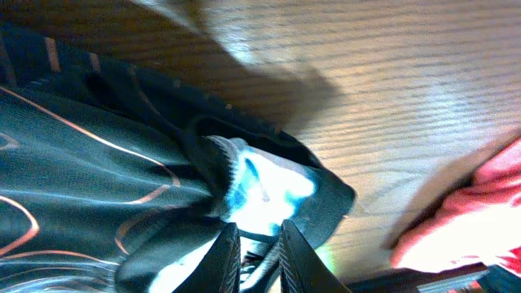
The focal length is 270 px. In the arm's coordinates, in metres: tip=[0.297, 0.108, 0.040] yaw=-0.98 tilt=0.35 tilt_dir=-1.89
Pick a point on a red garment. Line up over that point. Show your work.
Red garment: pixel (470, 234)
Going straight down, the gripper lands at: (235, 147)
Offset right in the image ≈ 0.193 m
Offset up in the image ≈ -0.114 m
Image right, in the arm's axes = (cos(yaw), sin(yaw)) = (cos(-0.98), sin(-0.98)) = (0.557, -0.830)
Image up, in the arm's axes = (-sin(yaw), cos(yaw)) = (0.830, 0.557)
Move = offset right × image right + offset up × image up = 0.193 × (0.557, -0.830) + (-0.114) × (0.830, 0.557) = (0.013, -0.224) m
Goal = tip + move = (0.297, 0.108) + (0.013, -0.224) = (0.310, -0.116) m
Distance to move = √(0.013² + (-0.224)²) = 0.224 m
Lined up before the move (within 0.02 m)? 0.224 ≥ 0.02, so no
